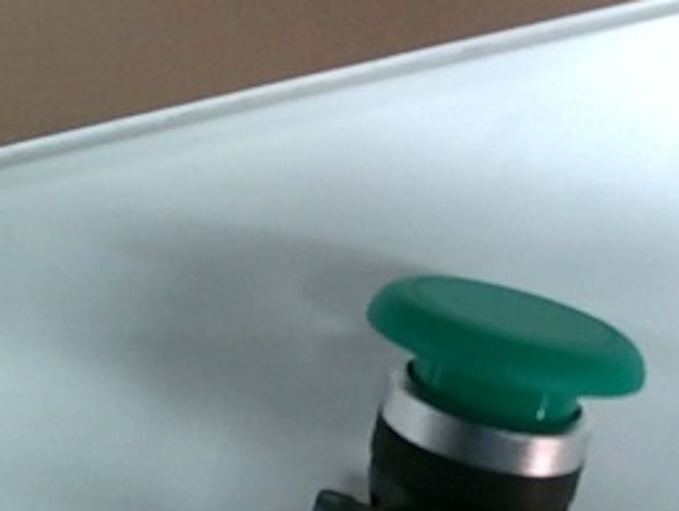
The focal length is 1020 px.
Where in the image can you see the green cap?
[506, 335]

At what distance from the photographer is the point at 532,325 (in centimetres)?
13.9

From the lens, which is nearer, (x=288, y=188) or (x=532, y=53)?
(x=532, y=53)

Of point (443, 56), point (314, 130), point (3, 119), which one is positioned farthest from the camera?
point (3, 119)

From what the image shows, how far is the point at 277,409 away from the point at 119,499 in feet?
0.142

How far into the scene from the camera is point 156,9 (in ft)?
0.844

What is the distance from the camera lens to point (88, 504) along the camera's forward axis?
232 mm

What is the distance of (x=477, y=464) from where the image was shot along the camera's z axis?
0.425 feet

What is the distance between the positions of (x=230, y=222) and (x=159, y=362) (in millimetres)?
35

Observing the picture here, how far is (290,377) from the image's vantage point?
211 mm

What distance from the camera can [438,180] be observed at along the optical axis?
0.193 metres

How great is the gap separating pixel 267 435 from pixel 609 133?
93 mm

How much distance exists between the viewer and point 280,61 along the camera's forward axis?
0.250 metres

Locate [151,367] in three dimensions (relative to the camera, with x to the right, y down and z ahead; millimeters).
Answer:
(-39, 23, 223)

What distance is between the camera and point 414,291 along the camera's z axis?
0.147 meters

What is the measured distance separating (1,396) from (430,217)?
105 millimetres

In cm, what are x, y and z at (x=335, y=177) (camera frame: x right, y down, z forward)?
(0.0, -1.5, 20.1)

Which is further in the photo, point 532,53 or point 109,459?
point 109,459
